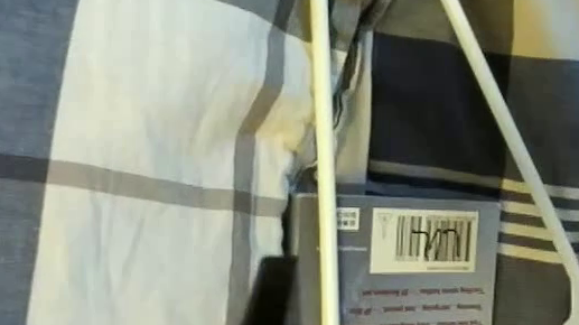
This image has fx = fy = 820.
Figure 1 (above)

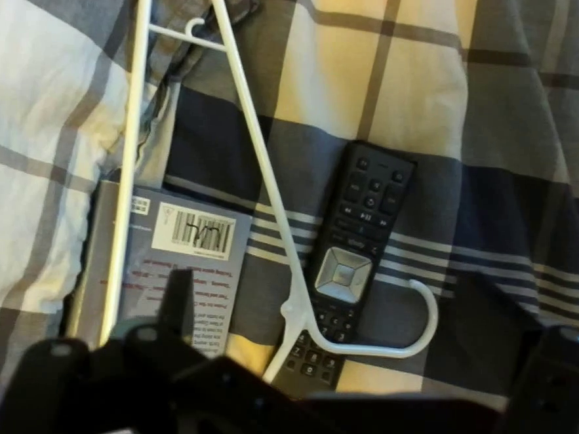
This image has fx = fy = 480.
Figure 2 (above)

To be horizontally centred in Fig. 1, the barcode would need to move left.
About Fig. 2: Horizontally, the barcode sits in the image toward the left.
